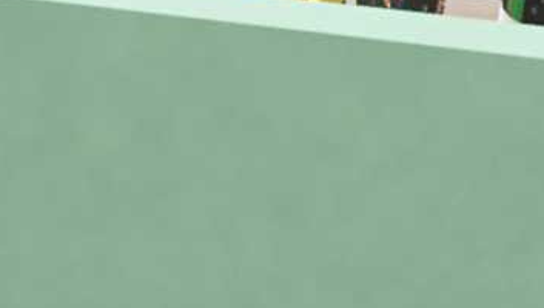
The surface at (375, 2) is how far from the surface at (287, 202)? Estimated: 53.2 centimetres.
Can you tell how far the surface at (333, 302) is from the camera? About 53.9 centimetres.
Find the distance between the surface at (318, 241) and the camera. Depth: 51.6 centimetres.
